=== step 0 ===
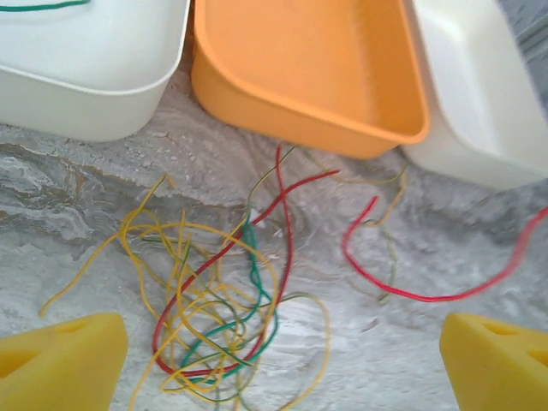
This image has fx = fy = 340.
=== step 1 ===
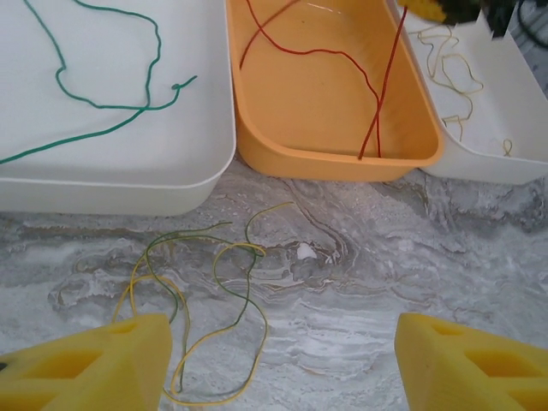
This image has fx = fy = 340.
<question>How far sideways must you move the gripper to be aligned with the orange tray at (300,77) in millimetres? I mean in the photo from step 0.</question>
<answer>Measured left/right from the fingertips, the orange tray at (300,77) sits 19 mm right.</answer>
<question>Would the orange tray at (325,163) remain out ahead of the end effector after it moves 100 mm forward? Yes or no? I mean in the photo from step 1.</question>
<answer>Yes.</answer>
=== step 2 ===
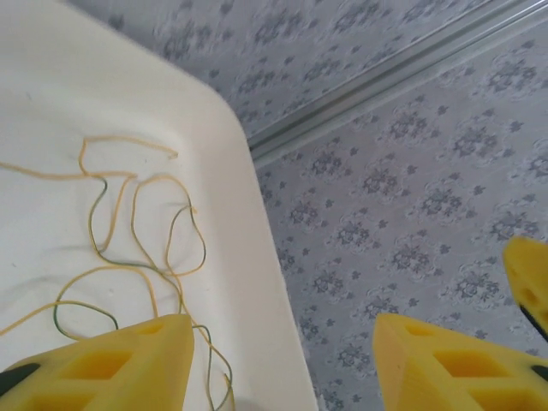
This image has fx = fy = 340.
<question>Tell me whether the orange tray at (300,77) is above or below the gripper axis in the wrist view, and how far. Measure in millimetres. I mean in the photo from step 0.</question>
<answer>Looking through the wrist camera, the vertical separation between the gripper's forward line and the orange tray at (300,77) is 40 mm up.</answer>
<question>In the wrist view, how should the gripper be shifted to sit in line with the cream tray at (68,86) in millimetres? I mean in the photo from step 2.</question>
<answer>Before approaching the cream tray at (68,86), the arm must first move 172 mm left and 44 mm up.</answer>
